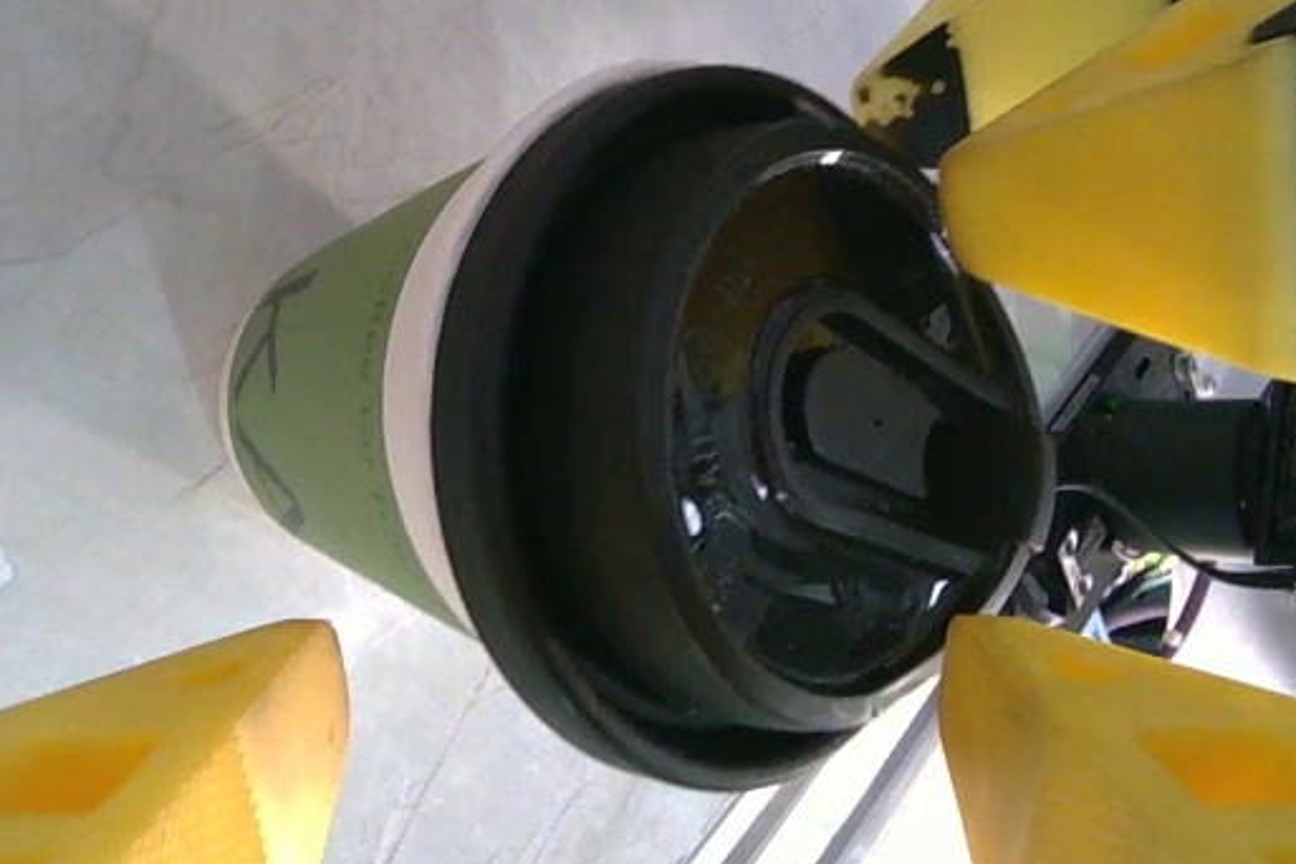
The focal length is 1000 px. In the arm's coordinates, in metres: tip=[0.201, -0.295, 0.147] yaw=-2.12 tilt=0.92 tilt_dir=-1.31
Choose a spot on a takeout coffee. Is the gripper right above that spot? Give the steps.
Takeout coffee: pixel (673, 420)
Where the gripper would land: (560, 653)
Gap right in the picture ≈ 0.003 m
Gap up in the picture ≈ 0.023 m
Picture right, in the arm's axes = (cos(yaw), sin(yaw)) = (cos(-2.12), sin(-2.12)) = (-0.522, -0.853)
Picture up, in the arm's axes = (-sin(yaw), cos(yaw)) = (0.853, -0.522)
Move = gap right × picture right + gap up × picture up = 0.003 × (-0.522, -0.853) + 0.023 × (0.853, -0.522) = (0.018, -0.015) m
Target = tip + move = (0.201, -0.295) + (0.018, -0.015) = (0.219, -0.310) m
Length of the move = √(0.018² + (-0.015)²) = 0.023 m
Lined up (within 0.02 m)? 0.023 ≥ 0.02, so no
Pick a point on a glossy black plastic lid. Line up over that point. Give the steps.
Glossy black plastic lid: pixel (824, 443)
Where the gripper would land: (560, 653)
Gap right in the picture ≈ 0.027 m
Gap up in the picture ≈ 0.021 m
Picture right, in the arm's axes = (cos(yaw), sin(yaw)) = (cos(-2.12), sin(-2.12)) = (-0.522, -0.853)
Picture up, in the arm's axes = (-sin(yaw), cos(yaw)) = (0.853, -0.522)
Move = gap right × picture right + gap up × picture up = 0.027 × (-0.522, -0.853) + 0.021 × (0.853, -0.522) = (0.004, -0.034) m
Target = tip + move = (0.201, -0.295) + (0.004, -0.034) = (0.205, -0.329) m
Length of the move = √(0.004² + (-0.034)²) = 0.034 m
Lined up before the move (within 0.02 m)? 0.034 ≥ 0.02, so no
